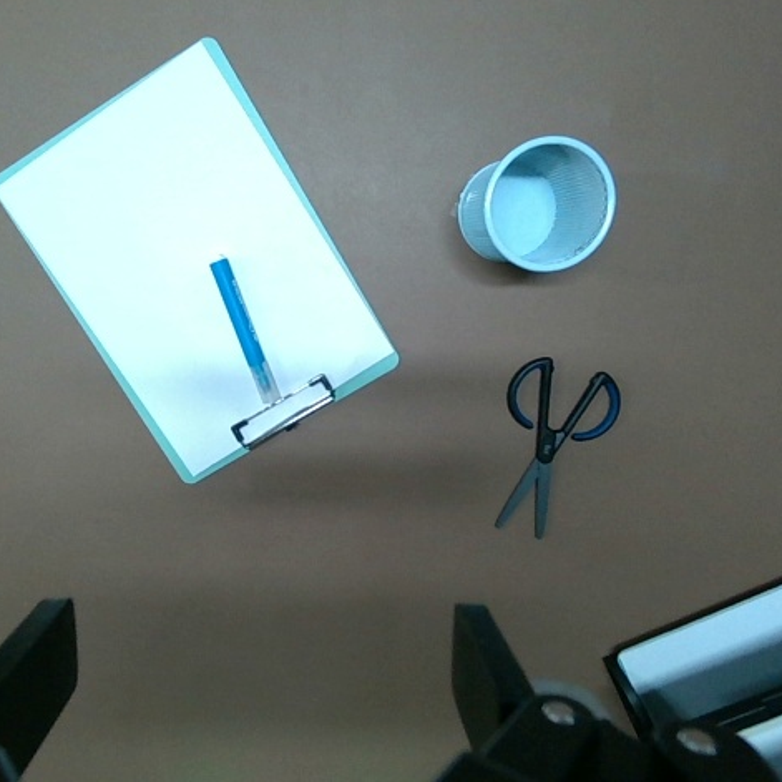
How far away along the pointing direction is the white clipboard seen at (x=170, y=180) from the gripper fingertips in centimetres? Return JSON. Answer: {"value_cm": 39.1}
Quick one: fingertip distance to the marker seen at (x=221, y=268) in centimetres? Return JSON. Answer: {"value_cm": 40.3}
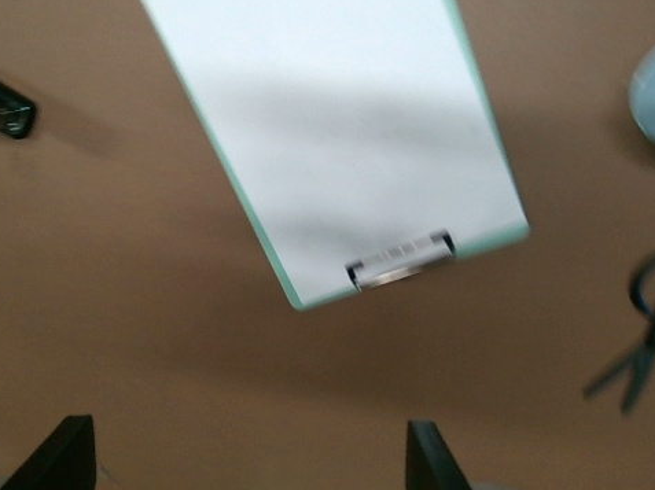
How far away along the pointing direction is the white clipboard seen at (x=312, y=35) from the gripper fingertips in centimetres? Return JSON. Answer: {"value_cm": 27.9}
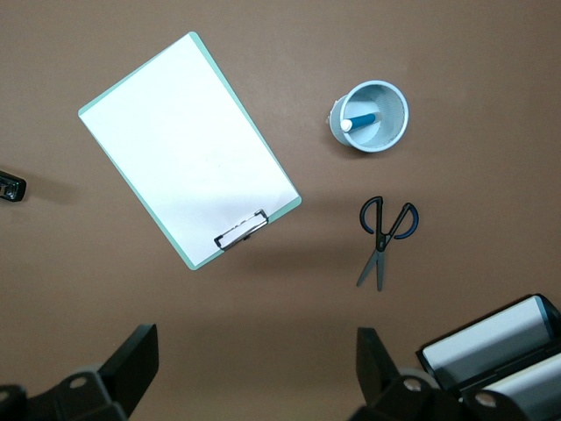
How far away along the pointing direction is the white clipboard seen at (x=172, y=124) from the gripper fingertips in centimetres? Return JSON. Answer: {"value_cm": 38.4}
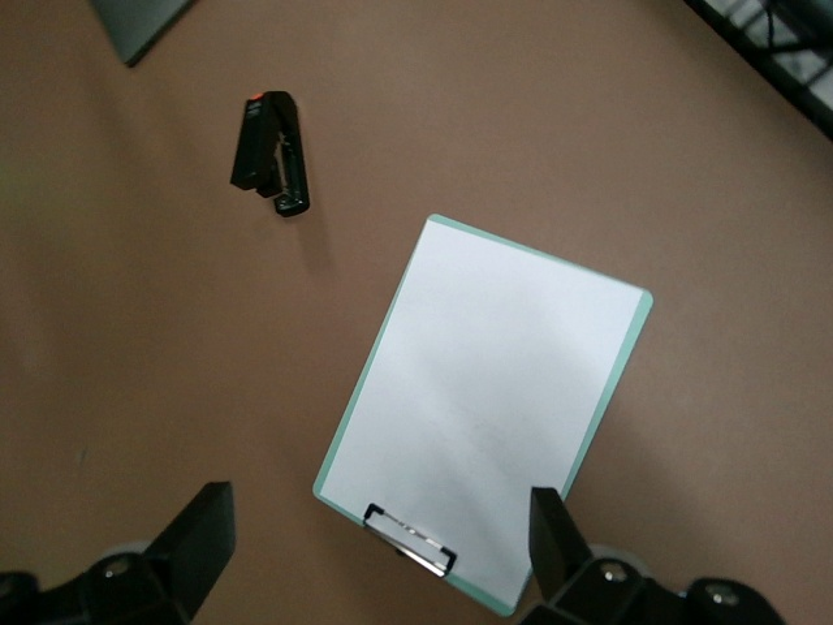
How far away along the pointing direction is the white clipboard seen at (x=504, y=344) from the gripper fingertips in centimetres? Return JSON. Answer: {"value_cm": 30.0}
